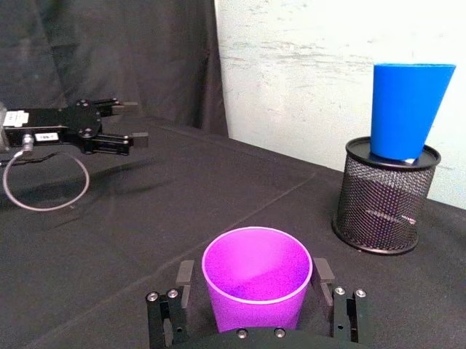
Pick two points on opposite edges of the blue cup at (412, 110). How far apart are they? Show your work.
Real size ≈ 8.3 cm
Opposite edges: (410, 158), (414, 64)
Size in pixels = √((414 - 410)² + (158 - 64)²) = 94 px
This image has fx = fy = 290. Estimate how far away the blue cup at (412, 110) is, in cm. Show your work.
Depth = focal length × real size / size in pixels = 290 × 8.3 / 94 = 25.6 cm
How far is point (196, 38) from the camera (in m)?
0.897
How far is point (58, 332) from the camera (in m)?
0.217
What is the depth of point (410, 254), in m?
0.284
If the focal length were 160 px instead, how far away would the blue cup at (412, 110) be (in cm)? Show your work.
Depth = focal length × real size / size in pixels = 160 × 8.3 / 94 = 14.1 cm
